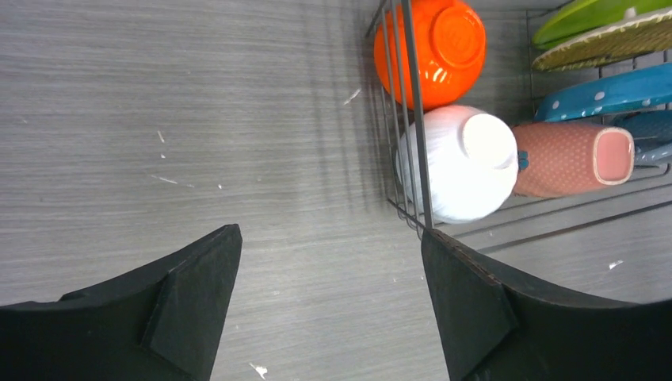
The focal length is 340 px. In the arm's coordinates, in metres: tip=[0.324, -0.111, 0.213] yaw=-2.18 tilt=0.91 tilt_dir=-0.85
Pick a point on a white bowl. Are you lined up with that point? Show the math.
White bowl: at (472, 150)
Spot straight below the gripper: (273, 210)
Offset right in the picture ≈ 0.154 m
Offset up in the picture ≈ 0.054 m
Picture right, in the arm's axes = (cos(yaw), sin(yaw)) = (cos(-2.18), sin(-2.18)) = (-0.572, -0.820)
Picture up, in the arm's axes = (-sin(yaw), cos(yaw)) = (0.820, -0.572)
Move = offset right × picture right + offset up × picture up = 0.154 × (-0.572, -0.820) + 0.054 × (0.820, -0.572) = (-0.044, -0.157) m
Goal = tip + move = (0.324, -0.111) + (-0.044, -0.157) = (0.280, -0.268) m
Length of the move = √((-0.044)² + (-0.157)²) = 0.163 m
Lined up (within 0.02 m)? 0.163 ≥ 0.02, so no
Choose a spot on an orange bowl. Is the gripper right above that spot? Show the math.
Orange bowl: at (448, 27)
Spot straight below the gripper: (273, 210)
Offset right in the picture ≈ 0.135 m
Offset up in the picture ≈ 0.159 m
Picture right, in the arm's axes = (cos(yaw), sin(yaw)) = (cos(-2.18), sin(-2.18)) = (-0.572, -0.820)
Picture up, in the arm's axes = (-sin(yaw), cos(yaw)) = (0.820, -0.572)
Move = offset right × picture right + offset up × picture up = 0.135 × (-0.572, -0.820) + 0.159 × (0.820, -0.572) = (0.053, -0.202) m
Goal = tip + move = (0.324, -0.111) + (0.053, -0.202) = (0.377, -0.313) m
Length of the move = √(0.053² + (-0.202)²) = 0.209 m
Lined up (within 0.02 m)? 0.209 ≥ 0.02, so no
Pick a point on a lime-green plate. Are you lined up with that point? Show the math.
Lime-green plate: at (584, 15)
Spot straight below the gripper: (273, 210)
Offset right in the picture ≈ 0.280 m
Offset up in the picture ≈ 0.188 m
Picture right, in the arm's axes = (cos(yaw), sin(yaw)) = (cos(-2.18), sin(-2.18)) = (-0.572, -0.820)
Picture up, in the arm's axes = (-sin(yaw), cos(yaw)) = (0.820, -0.572)
Move = offset right × picture right + offset up × picture up = 0.280 × (-0.572, -0.820) + 0.188 × (0.820, -0.572) = (-0.006, -0.337) m
Goal = tip + move = (0.324, -0.111) + (-0.006, -0.337) = (0.318, -0.448) m
Length of the move = √((-0.006)² + (-0.337)²) = 0.337 m
Lined up (within 0.02 m)? 0.337 ≥ 0.02, so no
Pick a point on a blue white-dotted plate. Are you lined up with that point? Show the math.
Blue white-dotted plate: at (638, 89)
Spot straight below the gripper: (273, 210)
Offset right in the picture ≈ 0.282 m
Offset up in the picture ≈ 0.105 m
Picture right, in the arm's axes = (cos(yaw), sin(yaw)) = (cos(-2.18), sin(-2.18)) = (-0.572, -0.820)
Picture up, in the arm's axes = (-sin(yaw), cos(yaw)) = (0.820, -0.572)
Move = offset right × picture right + offset up × picture up = 0.282 × (-0.572, -0.820) + 0.105 × (0.820, -0.572) = (-0.075, -0.291) m
Goal = tip + move = (0.324, -0.111) + (-0.075, -0.291) = (0.249, -0.402) m
Length of the move = √((-0.075)² + (-0.291)²) = 0.301 m
Lined up (within 0.02 m)? 0.301 ≥ 0.02, so no
